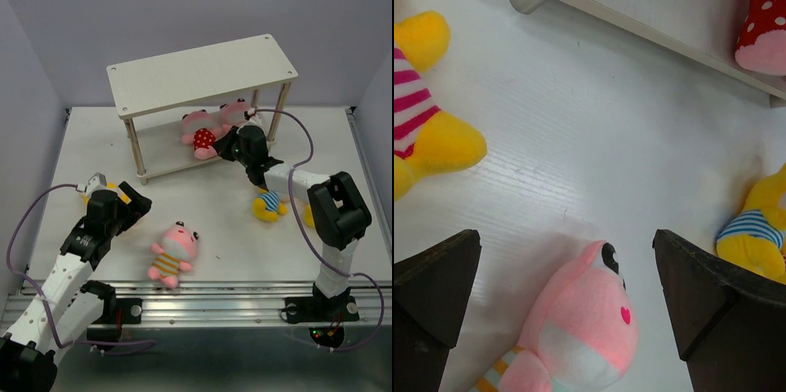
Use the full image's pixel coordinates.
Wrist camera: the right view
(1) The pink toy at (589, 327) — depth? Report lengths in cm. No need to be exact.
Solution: The depth is 22 cm.
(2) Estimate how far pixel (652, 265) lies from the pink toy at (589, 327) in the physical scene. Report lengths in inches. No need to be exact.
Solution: Close to 7 in.
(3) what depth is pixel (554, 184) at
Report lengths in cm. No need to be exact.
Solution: Around 29 cm.
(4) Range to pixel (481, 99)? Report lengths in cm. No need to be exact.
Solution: Approximately 24 cm.
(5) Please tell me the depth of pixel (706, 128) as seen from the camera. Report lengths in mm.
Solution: Pixel (706, 128) sits about 428 mm away.
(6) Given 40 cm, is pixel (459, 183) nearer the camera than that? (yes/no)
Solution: yes
